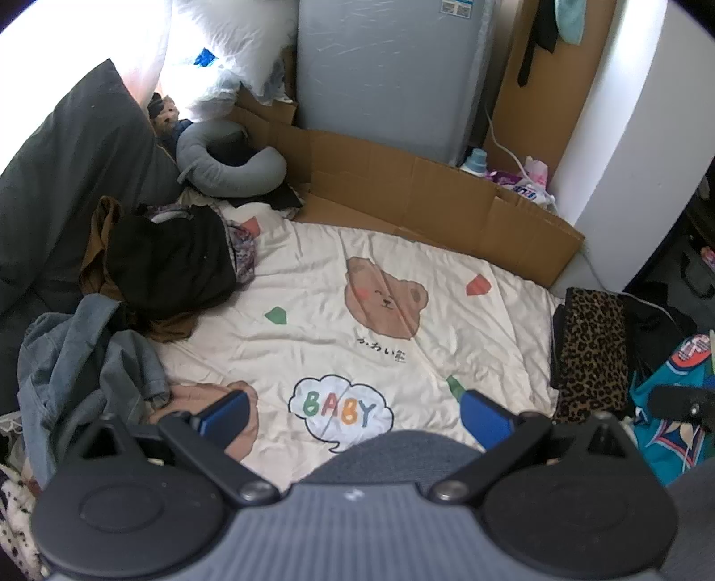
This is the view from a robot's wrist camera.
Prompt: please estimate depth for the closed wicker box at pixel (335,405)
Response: Not visible.

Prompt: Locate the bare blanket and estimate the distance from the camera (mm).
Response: (371,277), 745 mm

